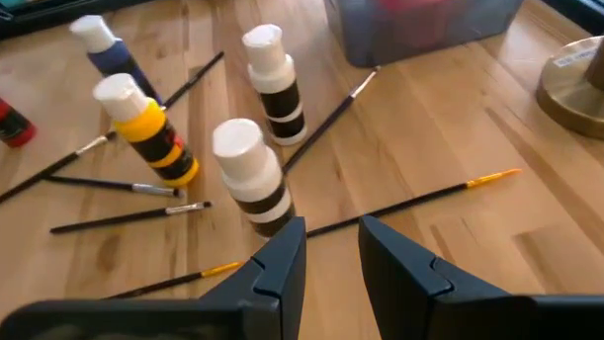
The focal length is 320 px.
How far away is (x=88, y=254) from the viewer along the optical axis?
10.02 inches

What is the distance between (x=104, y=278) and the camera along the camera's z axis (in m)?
0.24

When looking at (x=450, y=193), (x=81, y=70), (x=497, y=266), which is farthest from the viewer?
(x=81, y=70)

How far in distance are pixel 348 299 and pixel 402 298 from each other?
0.14 meters

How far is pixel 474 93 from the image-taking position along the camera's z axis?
28.7 cm

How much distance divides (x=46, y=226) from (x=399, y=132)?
31.6cm

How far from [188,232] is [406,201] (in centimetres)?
16.9

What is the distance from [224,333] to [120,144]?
0.34 metres

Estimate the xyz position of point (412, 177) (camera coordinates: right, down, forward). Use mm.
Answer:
(86, 6, 247)

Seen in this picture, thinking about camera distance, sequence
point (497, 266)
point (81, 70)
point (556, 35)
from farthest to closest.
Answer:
1. point (81, 70)
2. point (556, 35)
3. point (497, 266)

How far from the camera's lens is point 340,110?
0.982 feet

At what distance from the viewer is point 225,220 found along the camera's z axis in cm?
25.2

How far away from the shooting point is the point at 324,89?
0.32 m

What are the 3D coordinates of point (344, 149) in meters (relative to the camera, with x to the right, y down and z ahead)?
(0.036, -0.017, 0.274)

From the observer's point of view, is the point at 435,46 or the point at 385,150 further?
the point at 435,46

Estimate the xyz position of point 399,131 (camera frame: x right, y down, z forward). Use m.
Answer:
(0.084, -0.033, 0.276)

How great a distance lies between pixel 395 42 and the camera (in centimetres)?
30.9

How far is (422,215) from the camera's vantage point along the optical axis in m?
0.23

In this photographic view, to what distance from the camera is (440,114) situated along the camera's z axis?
28.0 centimetres

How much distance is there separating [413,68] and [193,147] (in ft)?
0.76

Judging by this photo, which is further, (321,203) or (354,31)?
(354,31)

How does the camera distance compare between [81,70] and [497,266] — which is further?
[81,70]

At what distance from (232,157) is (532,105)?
26.0 centimetres
